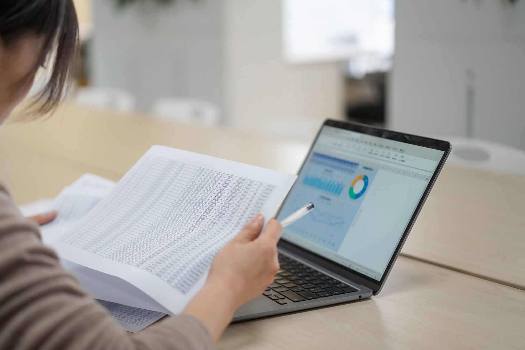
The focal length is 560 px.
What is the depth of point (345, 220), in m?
0.810
